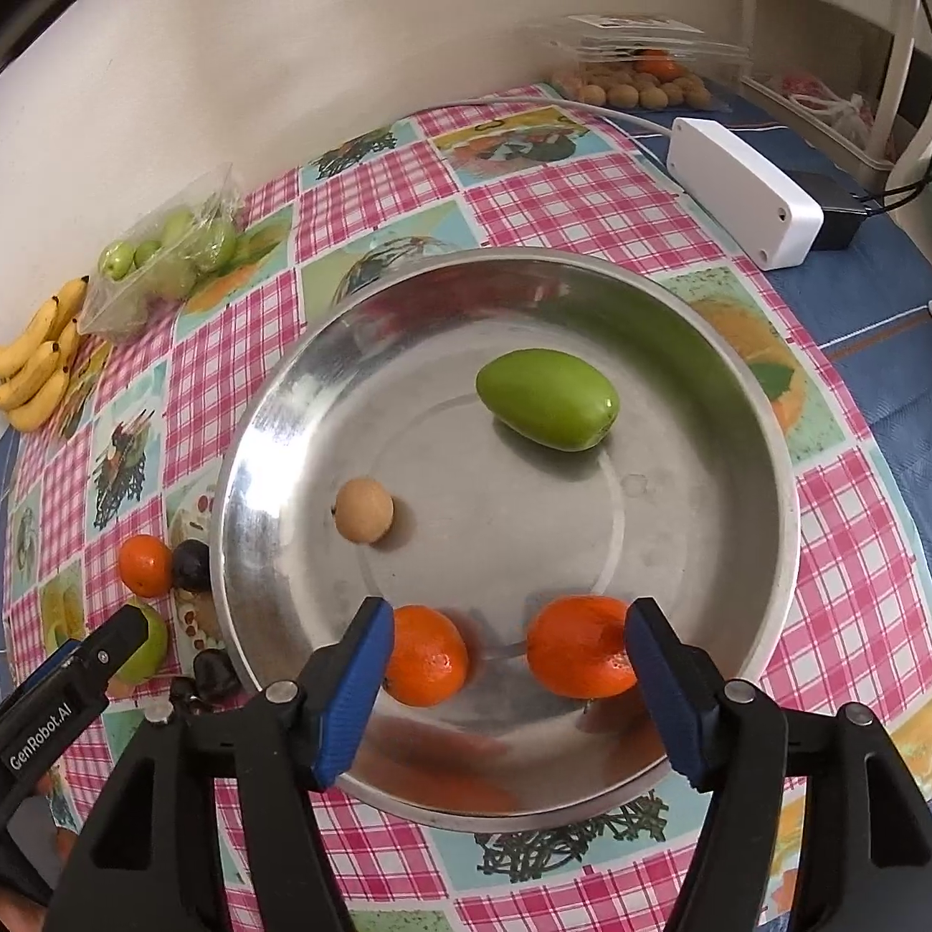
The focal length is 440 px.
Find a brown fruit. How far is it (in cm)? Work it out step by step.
Position in the image: (363, 511)
Opposite edges: (362, 544), (365, 477)
Apparent size = √((365 - 362)² + (544 - 477)²) = 67 px
Actual size ≈ 2.7 cm
Depth = focal length × actual size / apparent size = 440 × 2.7 / 67 = 17.7 cm
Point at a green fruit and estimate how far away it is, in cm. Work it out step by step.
Position in the image: (548, 398)
Opposite edges: (525, 439), (568, 353)
Apparent size = √((568 - 525)² + (439 - 353)²) = 96 px
Actual size ≈ 3.6 cm
Depth = focal length × actual size / apparent size = 440 × 3.6 / 96 = 16.5 cm
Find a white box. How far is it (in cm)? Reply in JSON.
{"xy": [745, 187], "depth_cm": 17.3}
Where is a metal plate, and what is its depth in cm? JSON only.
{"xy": [760, 402], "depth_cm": 14.0}
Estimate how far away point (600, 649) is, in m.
0.124
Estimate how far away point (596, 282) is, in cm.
17.2
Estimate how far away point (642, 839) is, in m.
0.128
